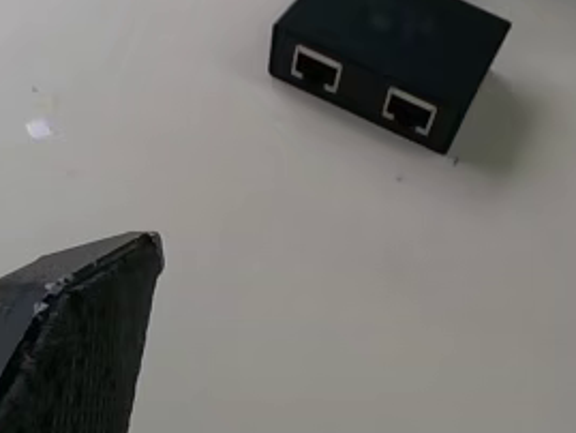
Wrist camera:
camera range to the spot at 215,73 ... 243mm.
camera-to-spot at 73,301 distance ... 77mm.
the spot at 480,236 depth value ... 220mm.
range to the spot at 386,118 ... 236mm.
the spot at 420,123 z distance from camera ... 232mm.
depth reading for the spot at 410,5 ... 245mm.
